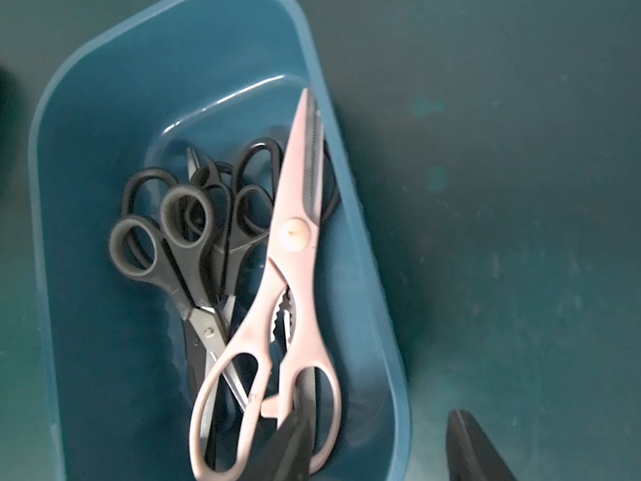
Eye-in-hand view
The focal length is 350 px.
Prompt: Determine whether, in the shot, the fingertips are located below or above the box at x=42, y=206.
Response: below

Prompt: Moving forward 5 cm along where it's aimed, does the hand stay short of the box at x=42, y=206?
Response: yes

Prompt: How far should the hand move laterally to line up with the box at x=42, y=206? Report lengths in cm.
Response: 17.2 to the left

